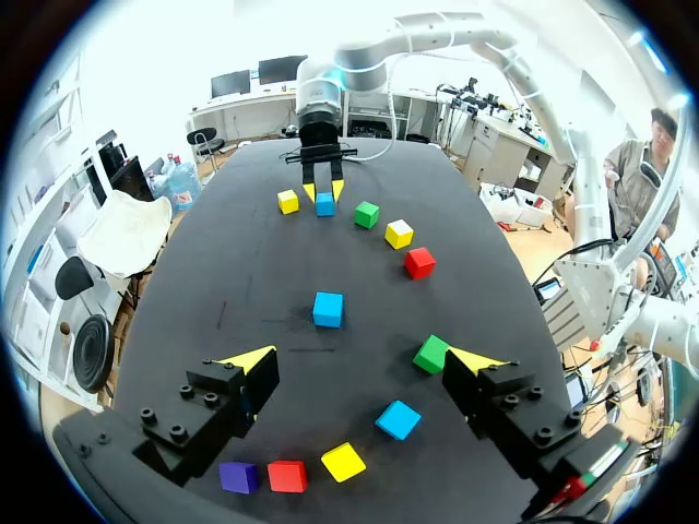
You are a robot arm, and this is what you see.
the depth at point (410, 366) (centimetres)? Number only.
24.5

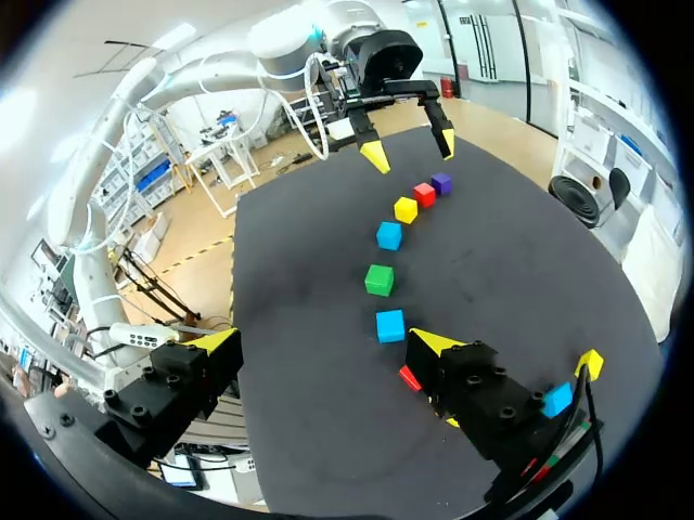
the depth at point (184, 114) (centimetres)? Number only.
285.7

